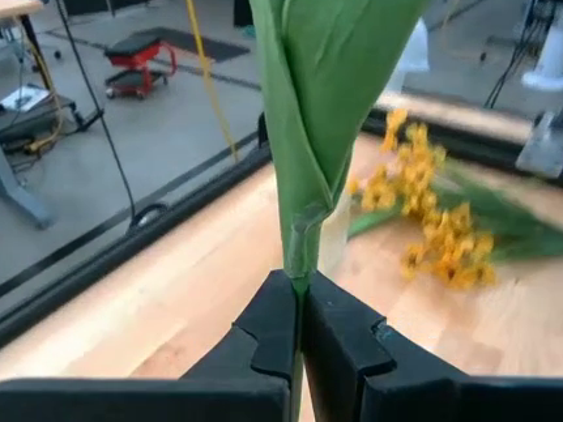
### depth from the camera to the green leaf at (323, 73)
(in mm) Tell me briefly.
It's 80 mm away.

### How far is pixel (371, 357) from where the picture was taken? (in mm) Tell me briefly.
Roughly 64 mm.

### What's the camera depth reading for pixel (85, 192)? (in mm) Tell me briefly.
About 2102 mm from the camera.

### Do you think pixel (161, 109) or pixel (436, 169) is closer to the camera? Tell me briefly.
That's pixel (436, 169).

